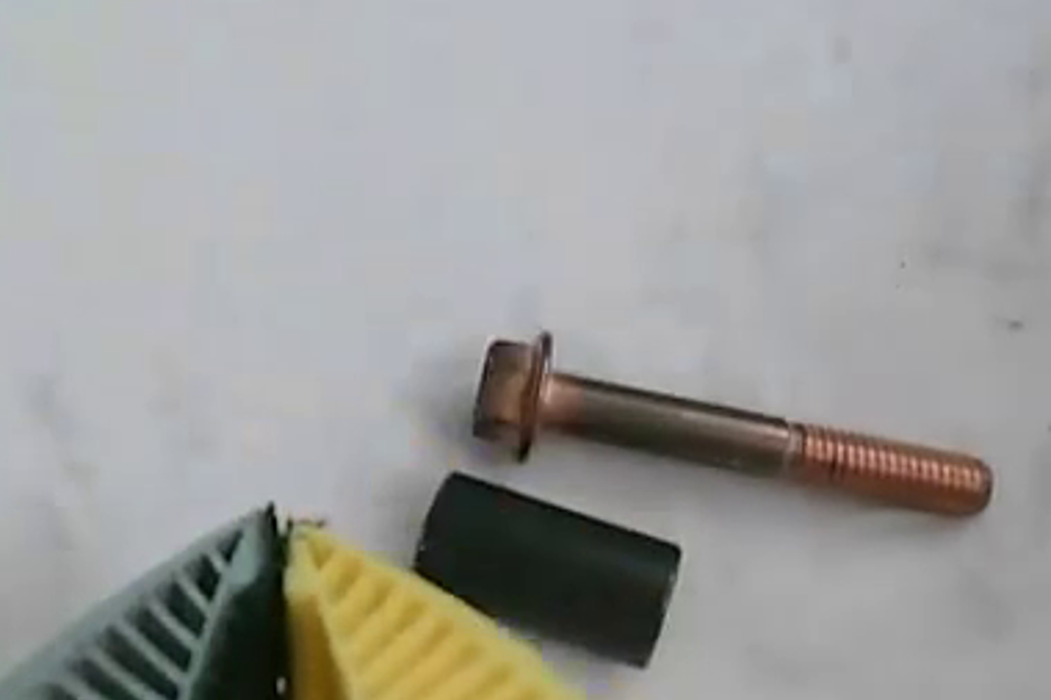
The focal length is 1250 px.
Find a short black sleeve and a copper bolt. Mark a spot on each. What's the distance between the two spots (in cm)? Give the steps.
Short black sleeve: at (551, 571), depth: about 17.1 cm
Copper bolt: at (731, 435), depth: about 18.1 cm
Difference in the image plane: about 3.2 cm
Depth difference = 18.1 - 17.1 = 1.0 cm
Total distance = sqrt(difference in the image plane^2 + depth difference^2) = sqrt(3.2^2 + 1.0^2) = 3.4 cm
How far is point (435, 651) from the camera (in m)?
0.105
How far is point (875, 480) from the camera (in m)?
0.176
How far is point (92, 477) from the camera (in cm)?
19.7
